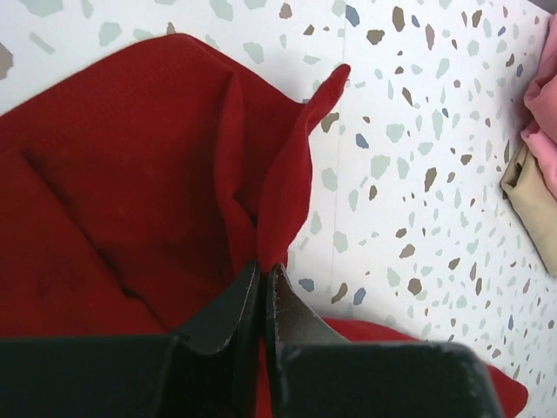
Looking at this photo, would you say the surface at (374, 292) is nearer to the camera than the surface at (287, 322)? True or false? Answer: False
camera to the surface at (405, 192) distance pls
(Unit: inches) Round it. Answer: 12
Check whether the surface at (473, 127) lies at a greater depth than the surface at (313, 25). True or false? Answer: True
So how far away from us is the surface at (164, 55) in this picture? (Unit: inches) Round it. Answer: 7
the surface at (244, 94) further than 4 inches from cam
True or false? Answer: True
For the log: distance between the surface at (287, 322) and the surface at (244, 94)? (Unit: inches) Round it. Answer: 6
